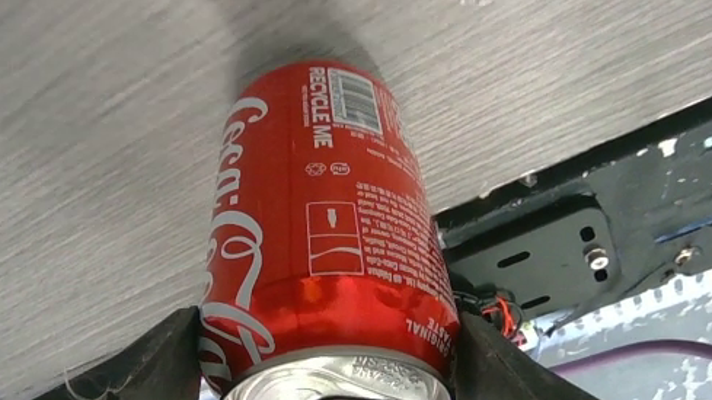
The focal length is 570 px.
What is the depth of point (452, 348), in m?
0.133
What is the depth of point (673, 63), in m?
0.213
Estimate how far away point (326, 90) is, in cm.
17.3
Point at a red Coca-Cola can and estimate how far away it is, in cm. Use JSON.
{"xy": [331, 325], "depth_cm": 11.8}
